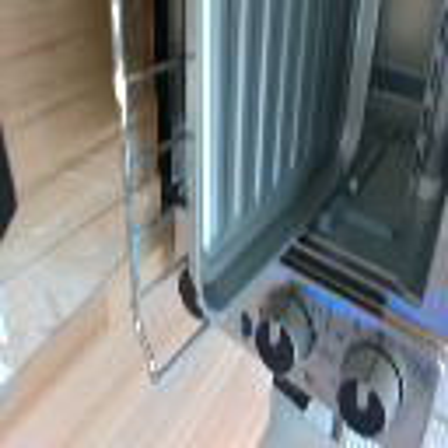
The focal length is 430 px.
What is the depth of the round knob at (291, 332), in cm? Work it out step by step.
Physical size: about 3.1 cm
Edge pixels: (260, 332), (309, 332)
Size in pixels = 309 - 260 = 49 px
Distance = focal length * physical size / size in pixels = 430 * 3.1 / 49 = 27.2 cm
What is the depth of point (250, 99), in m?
0.23
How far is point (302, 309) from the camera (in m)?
0.28
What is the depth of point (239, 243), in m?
0.25
